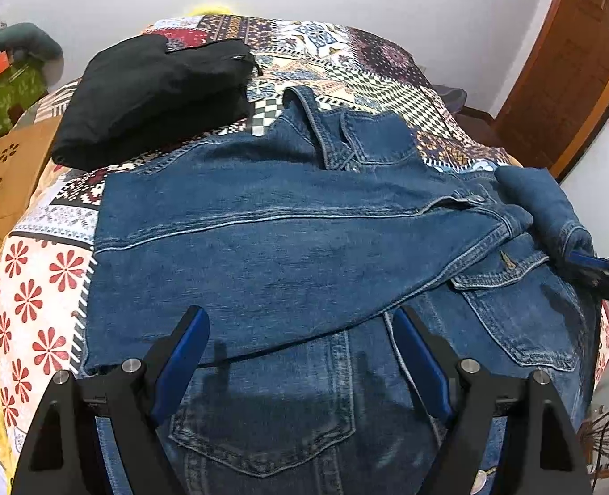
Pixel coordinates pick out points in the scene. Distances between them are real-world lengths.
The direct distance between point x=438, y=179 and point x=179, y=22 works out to 63.7 centimeters.
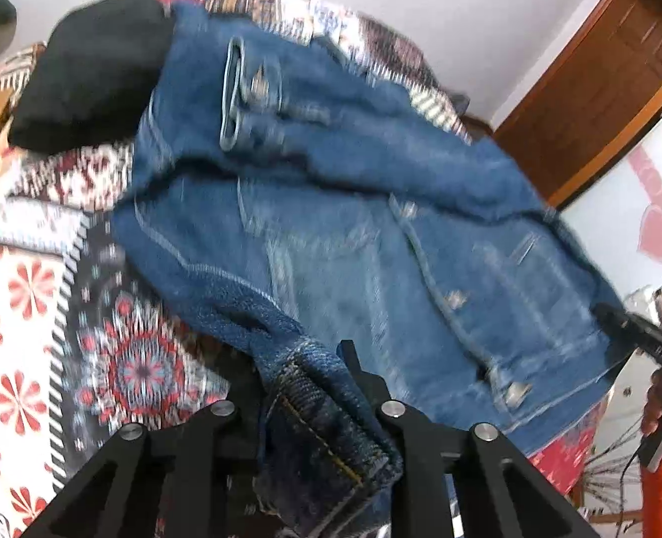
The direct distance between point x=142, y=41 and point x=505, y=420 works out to 37.5 centimeters.
